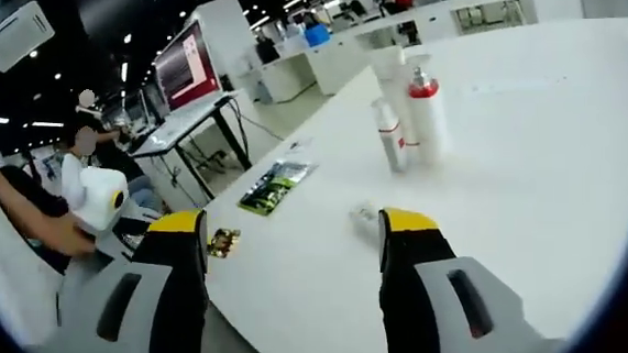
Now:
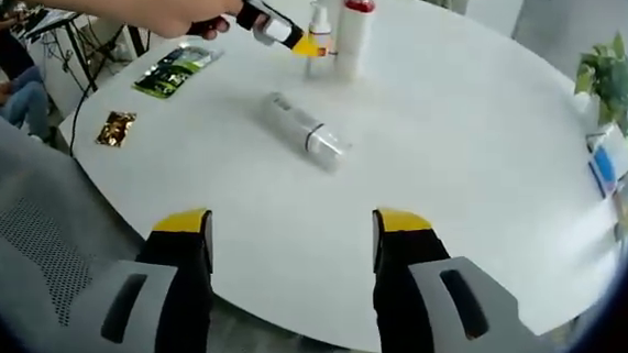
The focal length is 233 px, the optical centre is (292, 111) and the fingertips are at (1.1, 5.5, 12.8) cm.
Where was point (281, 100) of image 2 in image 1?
[366, 210]
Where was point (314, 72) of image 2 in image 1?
[400, 166]
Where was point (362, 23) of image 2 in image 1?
[430, 108]
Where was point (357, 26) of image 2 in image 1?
[427, 112]
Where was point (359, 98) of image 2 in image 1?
[450, 181]
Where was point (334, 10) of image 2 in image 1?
[402, 100]
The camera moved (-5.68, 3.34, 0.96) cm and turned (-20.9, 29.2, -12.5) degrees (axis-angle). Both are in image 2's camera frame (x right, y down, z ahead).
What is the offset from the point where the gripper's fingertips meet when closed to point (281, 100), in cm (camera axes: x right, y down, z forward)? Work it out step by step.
Match in image 1: (366, 210)
Lens distortion: too large to triangulate
Estimated depth ≈ 28.2 cm
Right of the camera = (x - centre x) · depth / focal length = (281 - 292) · 28.2 / 233 = -1.3 cm
Down from the camera = (y - centre y) · depth / focal length = (100 - 111) · 28.2 / 233 = -1.3 cm
From the fingertips = (right, down, depth) - fingertips = (-1.3, -1.3, 28.2) - (1.1, 5.5, 12.8) = (-2.4, -6.8, 15.4) cm
Would the fingertips close on that exact spot? no
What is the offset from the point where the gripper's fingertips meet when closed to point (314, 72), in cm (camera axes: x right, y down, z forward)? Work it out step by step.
Match in image 1: (400, 166)
Lens distortion: too large to triangulate
Estimated depth ≈ 36.6 cm
Right of the camera = (x - centre x) · depth / focal length = (314 - 292) · 36.6 / 233 = 3.5 cm
Down from the camera = (y - centre y) · depth / focal length = (72 - 111) · 36.6 / 233 = -6.1 cm
From the fingertips = (right, down, depth) - fingertips = (3.5, -6.1, 36.6) - (1.1, 5.5, 12.8) = (2.4, -11.6, 23.8) cm
Would the fingertips close on that exact spot? no
